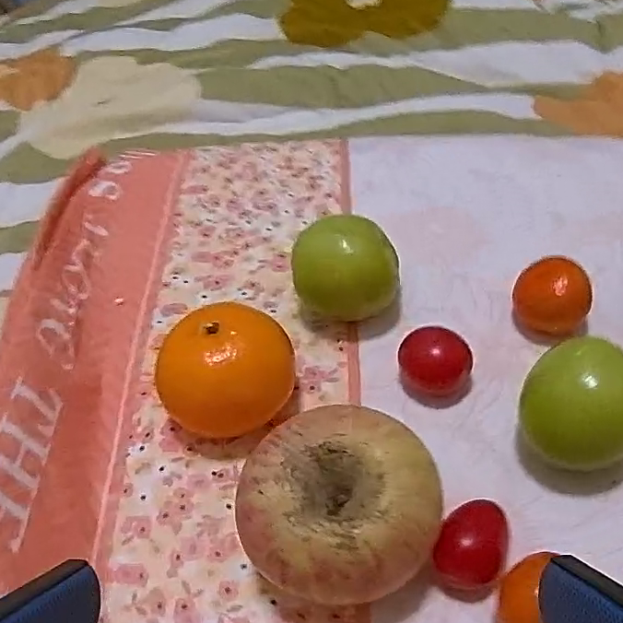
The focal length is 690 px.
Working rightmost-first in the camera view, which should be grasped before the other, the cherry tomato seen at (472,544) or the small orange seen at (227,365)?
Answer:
The cherry tomato
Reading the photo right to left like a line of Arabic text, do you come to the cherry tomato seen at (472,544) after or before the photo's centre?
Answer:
Before
